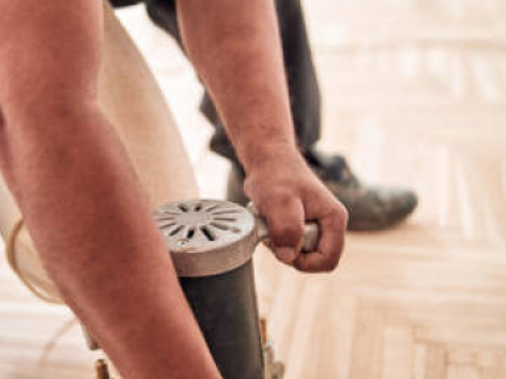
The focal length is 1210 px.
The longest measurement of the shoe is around 1 foot.
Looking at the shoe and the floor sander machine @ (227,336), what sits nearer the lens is the floor sander machine.
